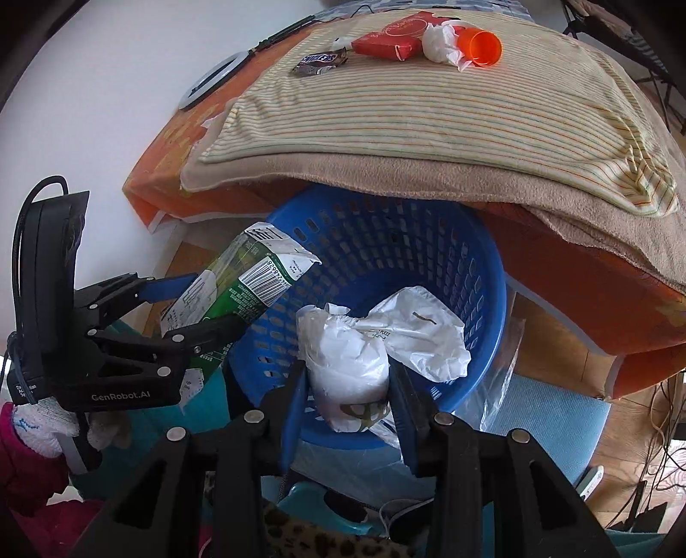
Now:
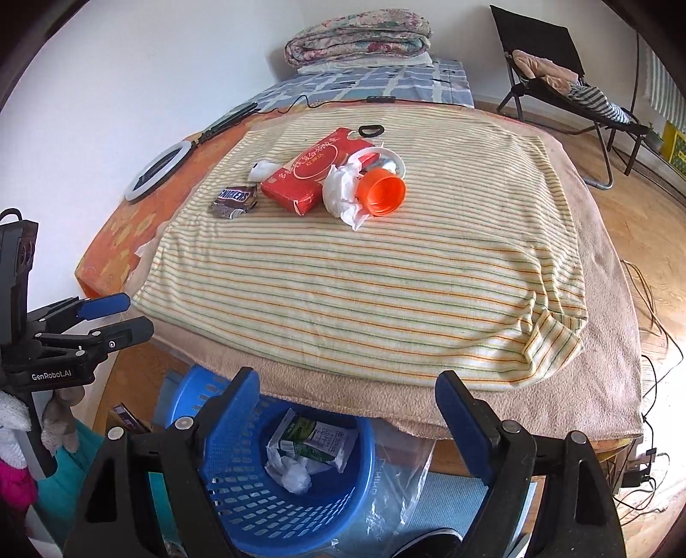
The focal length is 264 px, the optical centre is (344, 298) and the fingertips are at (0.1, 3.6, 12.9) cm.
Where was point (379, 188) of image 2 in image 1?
[479, 40]
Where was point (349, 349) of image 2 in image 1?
[482, 144]
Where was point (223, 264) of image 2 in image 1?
[318, 100]
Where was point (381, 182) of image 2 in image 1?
[480, 35]
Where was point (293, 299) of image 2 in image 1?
[409, 111]
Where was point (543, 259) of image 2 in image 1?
[630, 126]
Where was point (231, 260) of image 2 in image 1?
[328, 96]
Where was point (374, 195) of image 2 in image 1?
[475, 46]
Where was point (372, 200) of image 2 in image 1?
[473, 49]
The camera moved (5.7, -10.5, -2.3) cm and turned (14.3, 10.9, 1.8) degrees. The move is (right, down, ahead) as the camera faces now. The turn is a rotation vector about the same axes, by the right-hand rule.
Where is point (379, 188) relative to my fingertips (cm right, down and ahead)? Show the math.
Match in image 1: (479, 40)
Lens distortion: too large to triangulate
Depth: about 23.7 cm
Right of the camera: about 3.4 cm
Down from the camera: about -10.6 cm
From the fingertips = (right, down, depth) - fingertips = (3.4, -10.6, 23.7) - (0.1, 3.6, 12.9) = (3.3, -14.2, 10.8) cm
Is that point where the fingertips would close? no
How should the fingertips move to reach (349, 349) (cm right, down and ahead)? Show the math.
Match in image 1: (482, 144)
Lens distortion: too large to triangulate
Depth: about 19.7 cm
Right of the camera = (x - centre x) * depth / focal length = (349 - 344) * 19.7 / 264 = 0.4 cm
Down from the camera = (y - centre y) * depth / focal length = (349 - 298) * 19.7 / 264 = 3.8 cm
From the fingertips = (right, down, depth) - fingertips = (0.4, 3.8, 19.7) - (0.1, 3.6, 12.9) = (0.3, 0.2, 6.8) cm
Is that point where the fingertips would close? no
